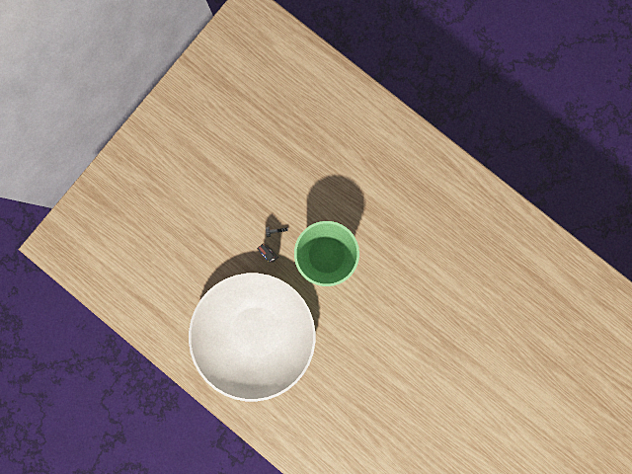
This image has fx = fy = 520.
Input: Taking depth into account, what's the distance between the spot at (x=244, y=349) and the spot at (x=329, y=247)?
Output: 18.3 centimeters
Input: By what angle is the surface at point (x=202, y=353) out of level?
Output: 58°
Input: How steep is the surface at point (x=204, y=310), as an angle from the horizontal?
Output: 60°
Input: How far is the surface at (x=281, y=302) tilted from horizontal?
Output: 41°
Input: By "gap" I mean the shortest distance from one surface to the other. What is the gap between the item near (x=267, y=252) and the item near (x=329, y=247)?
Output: 3.1 centimeters
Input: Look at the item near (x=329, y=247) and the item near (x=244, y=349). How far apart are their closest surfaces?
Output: 2.9 centimeters
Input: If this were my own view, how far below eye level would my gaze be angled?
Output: 87°
